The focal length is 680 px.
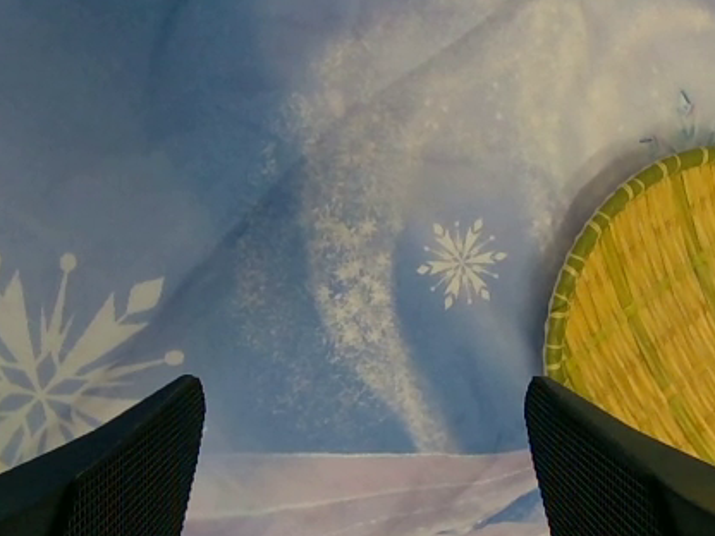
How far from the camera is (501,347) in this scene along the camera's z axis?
31.8cm

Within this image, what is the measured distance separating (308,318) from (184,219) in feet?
0.216

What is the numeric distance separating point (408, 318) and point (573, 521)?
0.620ft

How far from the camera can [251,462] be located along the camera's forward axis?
294mm

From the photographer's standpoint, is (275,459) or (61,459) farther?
(275,459)

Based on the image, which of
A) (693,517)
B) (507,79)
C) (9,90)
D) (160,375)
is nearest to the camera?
(693,517)

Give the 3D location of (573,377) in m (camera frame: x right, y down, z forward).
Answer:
(0.104, 0.052, 0.318)

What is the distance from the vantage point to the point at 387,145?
0.954 feet

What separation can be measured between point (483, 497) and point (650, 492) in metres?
0.256

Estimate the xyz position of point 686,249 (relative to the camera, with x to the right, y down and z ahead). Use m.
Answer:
(0.163, -0.009, 0.330)

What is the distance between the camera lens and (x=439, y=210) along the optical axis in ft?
0.988

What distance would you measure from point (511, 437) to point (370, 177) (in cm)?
14.4

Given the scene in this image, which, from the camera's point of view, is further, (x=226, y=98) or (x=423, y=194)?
(x=423, y=194)

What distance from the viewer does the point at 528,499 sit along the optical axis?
33.3cm

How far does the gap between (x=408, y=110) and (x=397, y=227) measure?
0.163 ft

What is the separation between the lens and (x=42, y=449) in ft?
0.883

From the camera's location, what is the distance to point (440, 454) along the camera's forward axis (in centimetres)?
31.6

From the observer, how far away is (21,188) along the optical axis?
25.7cm

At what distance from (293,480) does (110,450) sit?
212mm

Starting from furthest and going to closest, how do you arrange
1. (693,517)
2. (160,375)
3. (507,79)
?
(507,79) → (160,375) → (693,517)

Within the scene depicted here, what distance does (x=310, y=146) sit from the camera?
0.282m

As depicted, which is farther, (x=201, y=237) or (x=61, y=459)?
(x=201, y=237)

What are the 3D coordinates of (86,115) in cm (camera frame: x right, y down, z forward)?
(-10.2, -5.7, 26.0)
